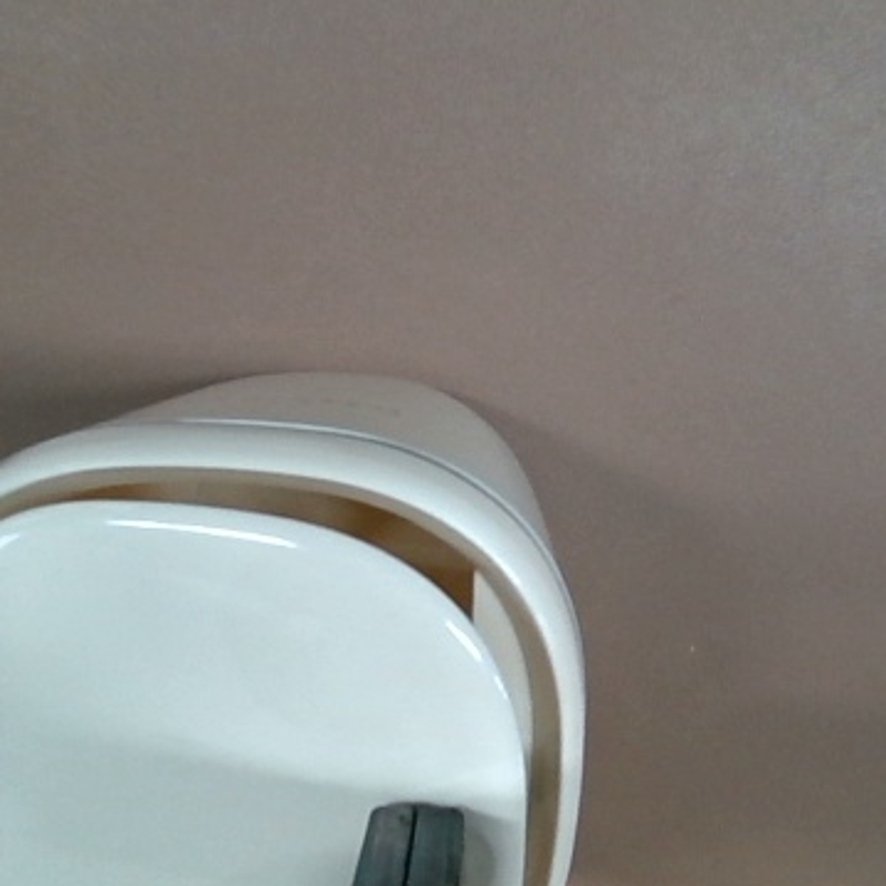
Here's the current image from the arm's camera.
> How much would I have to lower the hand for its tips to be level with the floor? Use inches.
5.9in
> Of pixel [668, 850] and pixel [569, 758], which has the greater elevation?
pixel [569, 758]
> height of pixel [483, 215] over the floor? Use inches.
0.0in
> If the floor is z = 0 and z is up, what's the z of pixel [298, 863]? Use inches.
5.4in
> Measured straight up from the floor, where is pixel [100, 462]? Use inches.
5.3in
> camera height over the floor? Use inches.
11.2in
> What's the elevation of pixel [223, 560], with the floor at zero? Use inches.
5.5in
